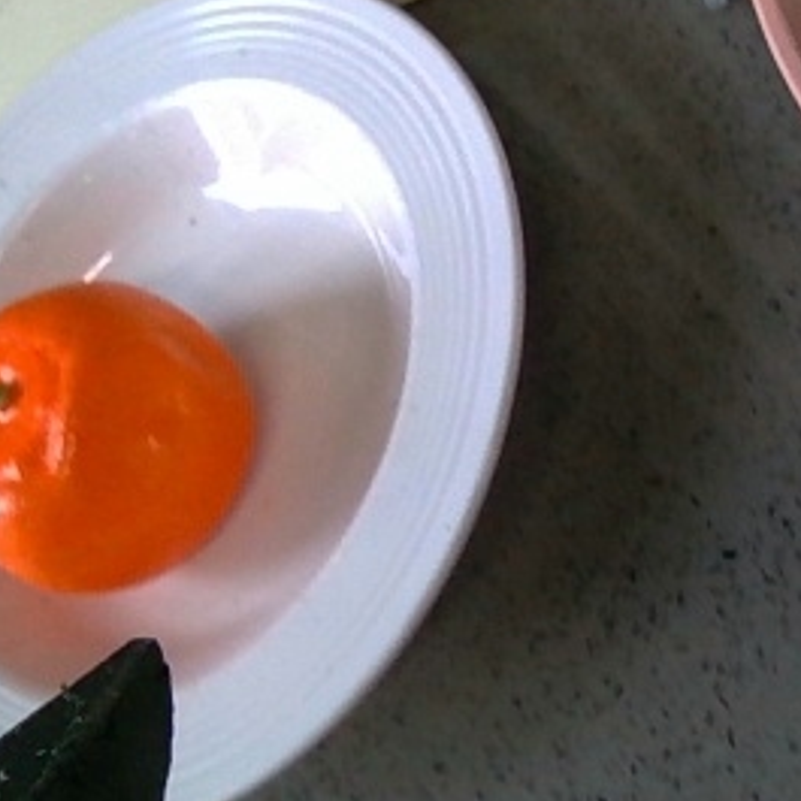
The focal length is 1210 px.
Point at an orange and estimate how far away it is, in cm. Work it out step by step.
Pixel: (92, 427)
Opposite edges: (19, 577), (158, 298)
Span in pixels = √((158 - 19)² + (577 - 298)²) = 312 px
Actual span ≈ 6.9 cm
Distance from the camera = focal length · actual span / span in pixels = 1210 · 6.9 / 312 = 26.8 cm
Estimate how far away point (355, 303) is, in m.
0.296
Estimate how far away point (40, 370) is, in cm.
25.8
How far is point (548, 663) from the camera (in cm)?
25.2
